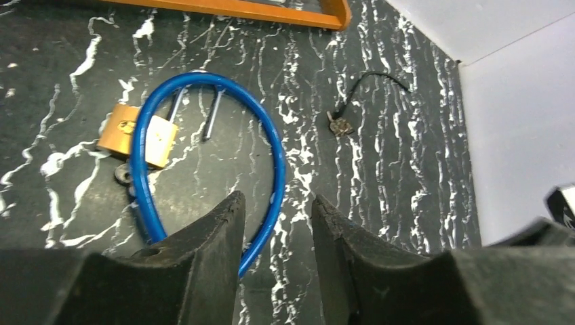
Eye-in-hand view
In this image, the depth of the surface at <519, 180> is roughly 0.64 meters.
Between the surface at <325, 128> and the surface at <253, 122>, the one lying at greater depth is the surface at <325, 128>.
The picture puts the surface at <389, 149> at a depth of 0.51 meters.
